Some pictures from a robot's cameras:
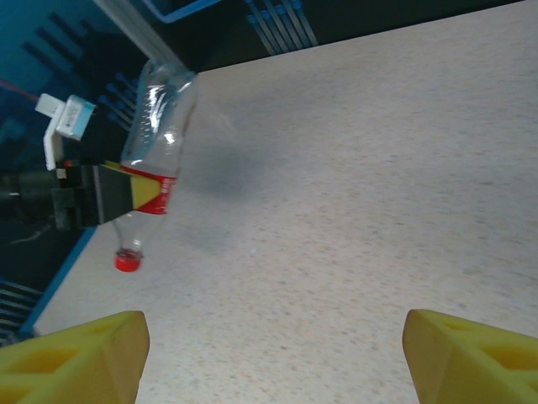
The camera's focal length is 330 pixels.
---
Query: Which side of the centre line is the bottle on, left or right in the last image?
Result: left
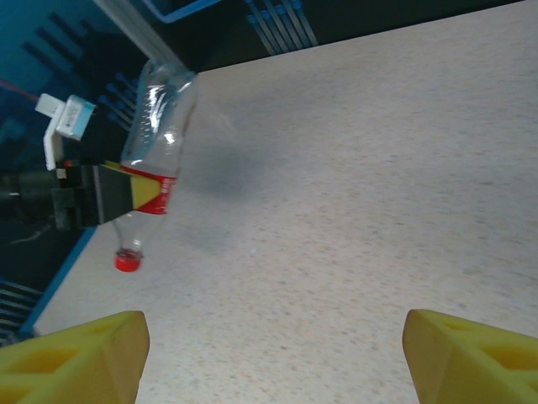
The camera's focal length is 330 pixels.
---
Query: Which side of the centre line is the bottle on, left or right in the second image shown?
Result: left
